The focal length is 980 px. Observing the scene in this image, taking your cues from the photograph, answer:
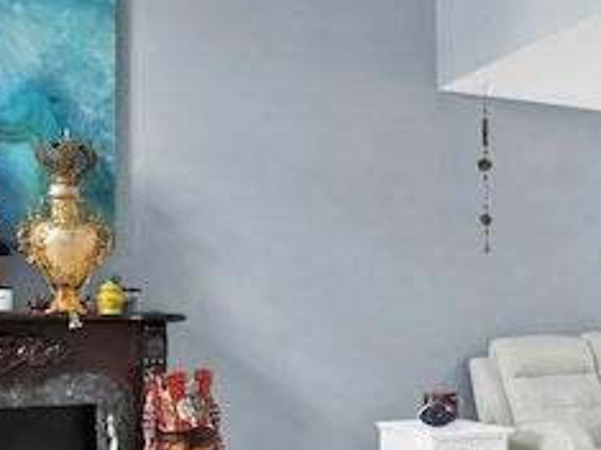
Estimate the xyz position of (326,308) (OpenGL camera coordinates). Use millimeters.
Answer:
(131, -412, -4848)

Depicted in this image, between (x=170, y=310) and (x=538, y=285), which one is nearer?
(x=170, y=310)

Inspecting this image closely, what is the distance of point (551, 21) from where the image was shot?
426cm

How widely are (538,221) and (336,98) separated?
53.9 inches

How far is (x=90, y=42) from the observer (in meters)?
4.51

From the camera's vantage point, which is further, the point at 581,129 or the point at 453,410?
the point at 581,129

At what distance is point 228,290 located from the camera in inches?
184

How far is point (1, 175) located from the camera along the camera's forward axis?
4284 millimetres

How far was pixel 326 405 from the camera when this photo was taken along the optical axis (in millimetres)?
4785

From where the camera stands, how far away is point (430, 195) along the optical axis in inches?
204

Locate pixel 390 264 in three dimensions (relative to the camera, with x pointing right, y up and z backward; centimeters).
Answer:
(46, -20, -503)

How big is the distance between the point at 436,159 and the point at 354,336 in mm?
1058

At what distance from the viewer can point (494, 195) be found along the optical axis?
5.33 metres

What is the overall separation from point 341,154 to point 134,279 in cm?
121

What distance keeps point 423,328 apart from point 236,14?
179cm

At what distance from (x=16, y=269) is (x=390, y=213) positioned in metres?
1.81

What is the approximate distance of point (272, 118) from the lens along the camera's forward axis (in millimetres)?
4852

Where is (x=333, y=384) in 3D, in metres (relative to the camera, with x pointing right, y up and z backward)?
(0.17, -0.79, -4.82)

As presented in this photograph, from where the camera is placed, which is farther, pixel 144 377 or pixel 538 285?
pixel 538 285

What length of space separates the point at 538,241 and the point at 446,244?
2.01 feet

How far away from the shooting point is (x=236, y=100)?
4790 mm
